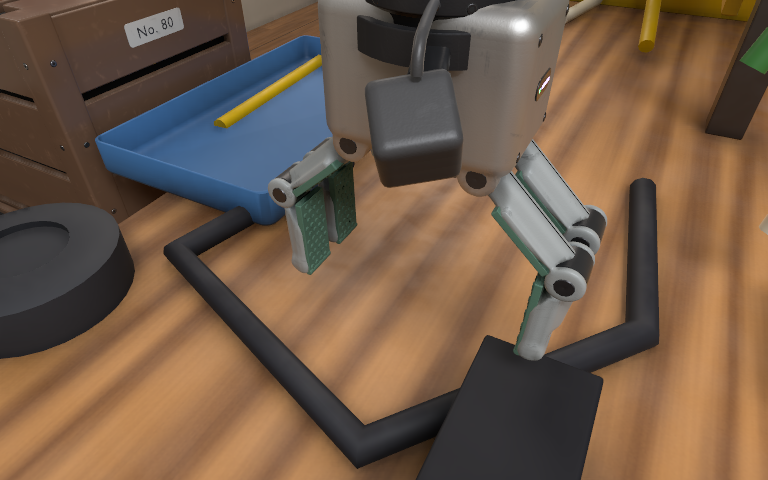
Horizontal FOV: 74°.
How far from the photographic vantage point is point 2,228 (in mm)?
358

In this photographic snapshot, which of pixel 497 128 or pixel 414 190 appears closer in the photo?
pixel 497 128

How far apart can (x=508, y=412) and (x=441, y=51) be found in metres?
0.16

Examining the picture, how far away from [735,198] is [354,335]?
0.36m

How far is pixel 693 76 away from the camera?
670 mm

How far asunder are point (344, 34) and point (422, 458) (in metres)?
0.21

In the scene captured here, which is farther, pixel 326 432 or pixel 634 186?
pixel 634 186

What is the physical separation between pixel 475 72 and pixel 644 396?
22.8 centimetres

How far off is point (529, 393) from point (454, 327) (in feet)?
0.33

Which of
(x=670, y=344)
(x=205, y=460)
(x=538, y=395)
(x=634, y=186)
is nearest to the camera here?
(x=538, y=395)

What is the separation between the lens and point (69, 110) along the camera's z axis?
1.523ft

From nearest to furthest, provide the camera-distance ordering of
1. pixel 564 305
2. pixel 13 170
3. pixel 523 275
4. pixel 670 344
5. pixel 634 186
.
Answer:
pixel 564 305 → pixel 670 344 → pixel 523 275 → pixel 634 186 → pixel 13 170

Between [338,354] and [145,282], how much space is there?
159 millimetres

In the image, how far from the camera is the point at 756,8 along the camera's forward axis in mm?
474

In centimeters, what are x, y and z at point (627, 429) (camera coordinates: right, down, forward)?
(13.3, 10.3, 28.0)

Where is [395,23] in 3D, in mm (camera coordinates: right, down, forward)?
(4, -72, 171)

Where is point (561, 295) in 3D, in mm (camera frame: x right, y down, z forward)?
(71, 22, 204)

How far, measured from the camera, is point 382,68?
0.18 metres

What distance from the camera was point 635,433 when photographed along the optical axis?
27.8 cm

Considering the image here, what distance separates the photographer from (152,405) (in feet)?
0.96

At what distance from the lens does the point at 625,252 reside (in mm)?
396

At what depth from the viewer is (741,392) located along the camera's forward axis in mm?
298

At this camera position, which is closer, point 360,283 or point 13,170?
point 360,283
